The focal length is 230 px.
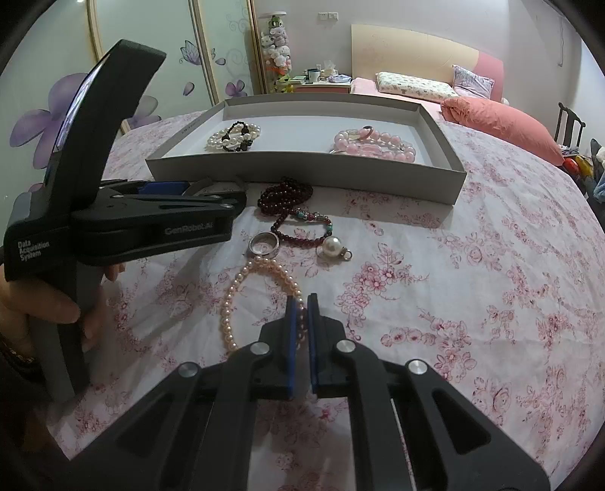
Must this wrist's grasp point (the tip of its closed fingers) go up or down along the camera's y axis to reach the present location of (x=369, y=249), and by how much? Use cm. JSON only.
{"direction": "up", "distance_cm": 3.4}

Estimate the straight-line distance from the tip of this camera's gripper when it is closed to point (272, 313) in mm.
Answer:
18

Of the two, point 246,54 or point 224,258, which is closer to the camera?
point 224,258

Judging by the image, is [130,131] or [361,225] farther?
[130,131]

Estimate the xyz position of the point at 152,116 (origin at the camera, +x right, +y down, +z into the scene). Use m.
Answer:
(-0.775, -0.679, 0.884)

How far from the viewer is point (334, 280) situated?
14.0 centimetres

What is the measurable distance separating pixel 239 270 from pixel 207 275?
0.023 metres

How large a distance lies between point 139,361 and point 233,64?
6.646 ft

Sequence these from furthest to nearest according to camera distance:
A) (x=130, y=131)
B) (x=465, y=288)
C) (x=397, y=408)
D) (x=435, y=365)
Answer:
(x=130, y=131)
(x=465, y=288)
(x=435, y=365)
(x=397, y=408)

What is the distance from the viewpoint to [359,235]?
0.526ft

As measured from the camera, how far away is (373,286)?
0.442ft

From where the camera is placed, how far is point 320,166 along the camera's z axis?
0.178 m

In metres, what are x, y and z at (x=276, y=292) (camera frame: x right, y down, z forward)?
(-0.015, 0.028, 0.138)

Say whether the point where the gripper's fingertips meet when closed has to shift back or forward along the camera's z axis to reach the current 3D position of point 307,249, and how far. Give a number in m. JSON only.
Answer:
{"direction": "forward", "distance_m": 0.027}

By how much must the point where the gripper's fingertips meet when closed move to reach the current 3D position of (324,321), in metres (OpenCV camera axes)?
(0.009, -0.003, -0.031)

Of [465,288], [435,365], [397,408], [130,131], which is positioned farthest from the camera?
[130,131]

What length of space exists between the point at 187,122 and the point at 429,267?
49.2cm

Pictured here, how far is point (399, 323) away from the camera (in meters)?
0.118

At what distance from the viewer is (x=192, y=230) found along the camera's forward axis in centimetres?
10.7

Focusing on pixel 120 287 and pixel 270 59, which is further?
pixel 270 59

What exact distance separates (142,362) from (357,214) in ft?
0.614

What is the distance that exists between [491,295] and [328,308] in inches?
4.56

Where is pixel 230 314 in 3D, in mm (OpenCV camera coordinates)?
(-42, 41, 130)

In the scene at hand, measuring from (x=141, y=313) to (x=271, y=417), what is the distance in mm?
114

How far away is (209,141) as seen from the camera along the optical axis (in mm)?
271

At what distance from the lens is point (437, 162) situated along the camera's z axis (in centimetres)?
20.8

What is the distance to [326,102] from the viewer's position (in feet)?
1.005
